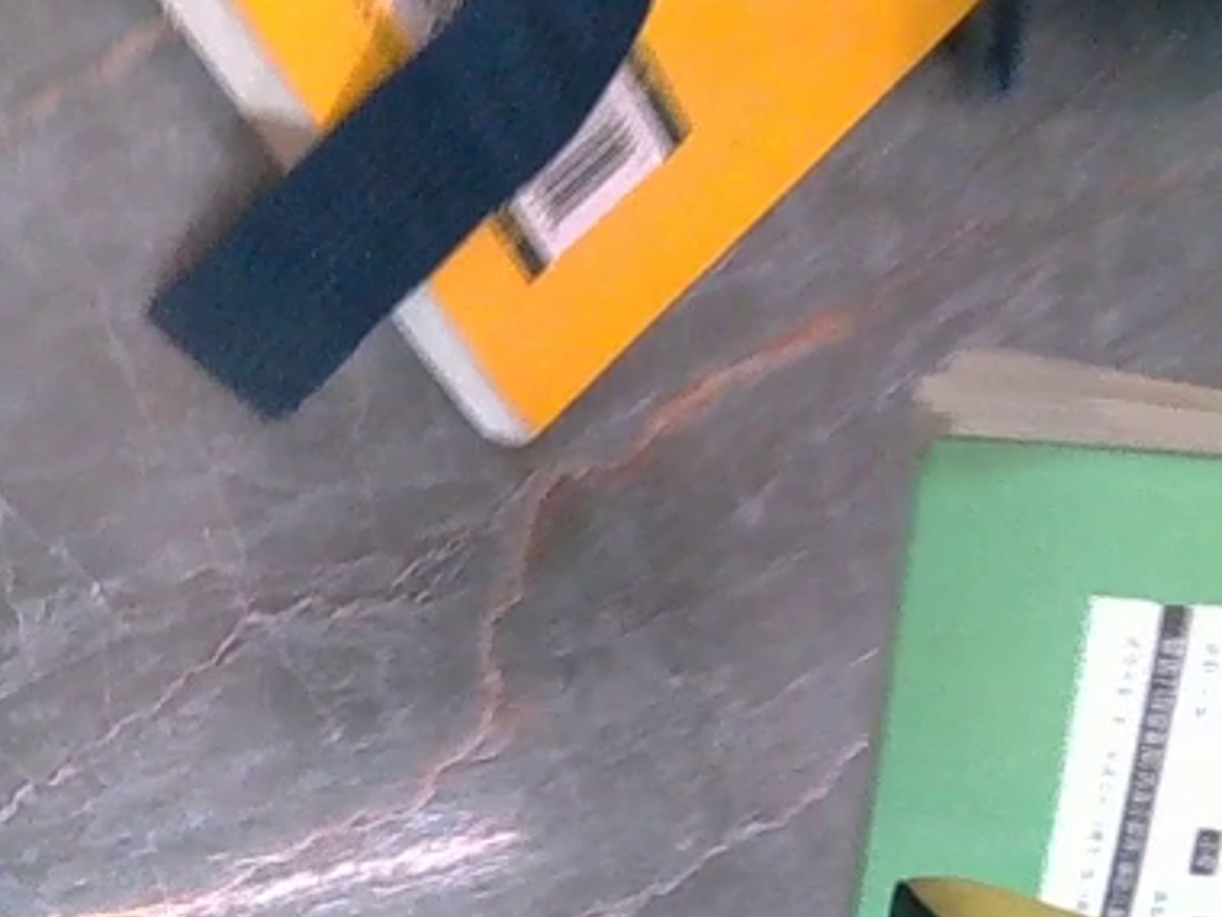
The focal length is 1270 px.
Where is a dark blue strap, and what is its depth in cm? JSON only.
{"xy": [480, 107], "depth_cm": 16.9}
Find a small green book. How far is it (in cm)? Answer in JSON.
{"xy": [1217, 683], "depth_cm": 11.2}
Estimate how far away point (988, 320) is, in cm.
26.3
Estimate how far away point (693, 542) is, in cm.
22.8
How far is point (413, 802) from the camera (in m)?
0.20
